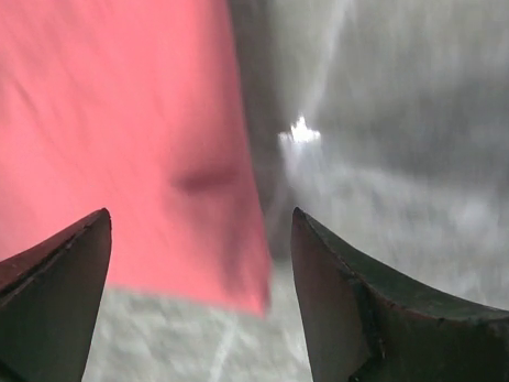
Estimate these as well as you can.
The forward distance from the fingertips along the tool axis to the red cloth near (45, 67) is 7 centimetres.
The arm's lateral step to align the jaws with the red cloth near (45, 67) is 7 centimetres left.
